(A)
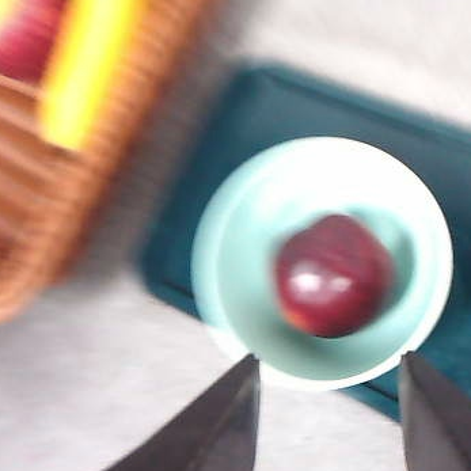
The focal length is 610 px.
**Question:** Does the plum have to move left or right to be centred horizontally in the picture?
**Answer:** Left.

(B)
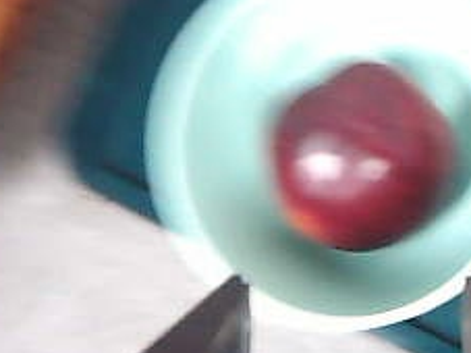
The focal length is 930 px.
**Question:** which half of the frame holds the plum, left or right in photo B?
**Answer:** Right.

